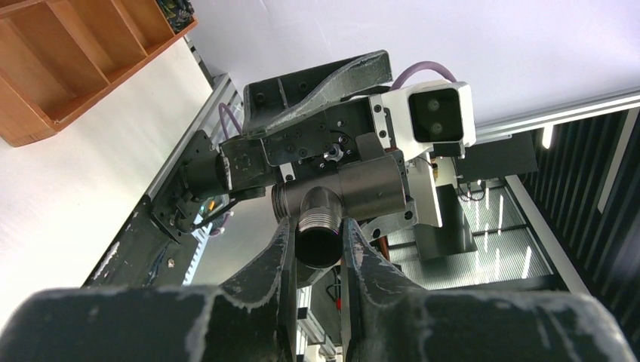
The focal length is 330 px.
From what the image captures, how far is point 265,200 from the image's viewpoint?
0.763 m

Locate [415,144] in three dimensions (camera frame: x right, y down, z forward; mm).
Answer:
(72, -30, 259)

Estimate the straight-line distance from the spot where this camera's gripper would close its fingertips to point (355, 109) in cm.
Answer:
12.4

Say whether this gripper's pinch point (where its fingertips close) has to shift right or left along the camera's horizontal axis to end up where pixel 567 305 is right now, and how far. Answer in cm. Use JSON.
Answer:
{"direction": "right", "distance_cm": 2.7}

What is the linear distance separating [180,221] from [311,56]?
0.427m

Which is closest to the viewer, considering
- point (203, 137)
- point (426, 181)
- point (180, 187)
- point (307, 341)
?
point (180, 187)

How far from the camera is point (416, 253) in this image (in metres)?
4.405

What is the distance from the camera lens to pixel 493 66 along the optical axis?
26.83 inches

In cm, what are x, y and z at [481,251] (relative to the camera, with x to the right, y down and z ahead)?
(199.2, 88.5, 412.2)

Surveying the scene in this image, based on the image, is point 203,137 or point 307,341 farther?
point 307,341

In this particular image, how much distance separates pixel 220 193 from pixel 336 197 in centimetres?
36.2

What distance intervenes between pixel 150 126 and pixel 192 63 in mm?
193

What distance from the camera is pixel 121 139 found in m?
0.393

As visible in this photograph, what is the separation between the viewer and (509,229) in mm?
4142

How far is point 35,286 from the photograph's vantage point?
0.274 meters

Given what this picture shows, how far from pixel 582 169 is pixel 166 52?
3.785 meters

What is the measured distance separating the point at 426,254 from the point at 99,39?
431.8 cm

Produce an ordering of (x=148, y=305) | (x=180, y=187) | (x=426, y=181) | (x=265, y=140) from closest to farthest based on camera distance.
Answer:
(x=148, y=305) → (x=265, y=140) → (x=180, y=187) → (x=426, y=181)

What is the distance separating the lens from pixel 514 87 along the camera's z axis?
71.1 centimetres

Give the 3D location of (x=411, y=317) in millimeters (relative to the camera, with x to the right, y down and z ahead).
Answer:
(9, 14, 33)

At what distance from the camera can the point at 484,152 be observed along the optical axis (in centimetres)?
92.7

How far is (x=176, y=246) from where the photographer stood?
1.445 ft

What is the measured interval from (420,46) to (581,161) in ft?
11.007

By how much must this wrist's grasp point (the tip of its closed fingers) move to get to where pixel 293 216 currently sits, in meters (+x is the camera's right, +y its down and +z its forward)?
(-0.014, -0.002, 0.009)

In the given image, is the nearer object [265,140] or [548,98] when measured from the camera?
[265,140]

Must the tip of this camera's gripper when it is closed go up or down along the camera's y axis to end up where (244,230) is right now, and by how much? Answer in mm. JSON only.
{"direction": "down", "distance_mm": 77}

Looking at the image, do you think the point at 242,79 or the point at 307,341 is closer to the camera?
the point at 242,79
